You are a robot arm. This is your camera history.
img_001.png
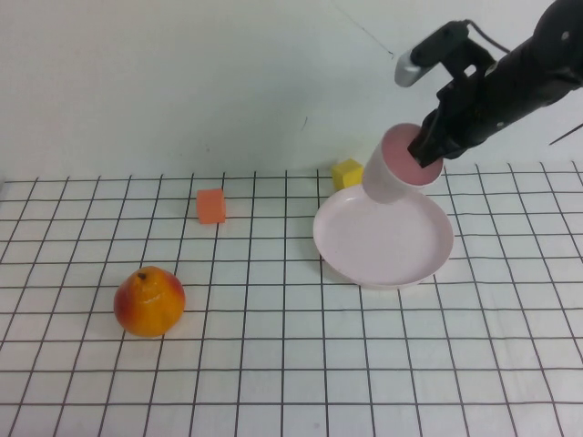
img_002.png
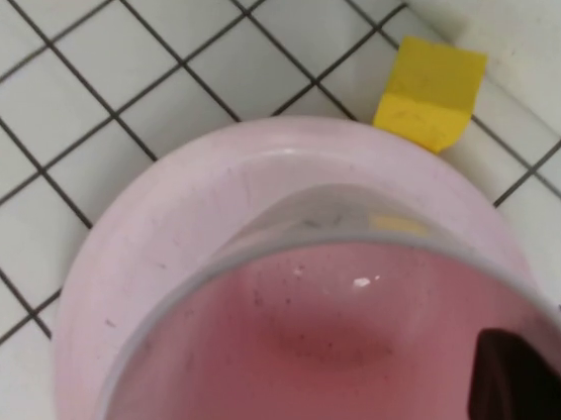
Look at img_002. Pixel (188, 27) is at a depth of 13.4 inches.
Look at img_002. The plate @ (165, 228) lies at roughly 12.0 inches from the camera.
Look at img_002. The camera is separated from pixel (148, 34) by 13.3 inches.
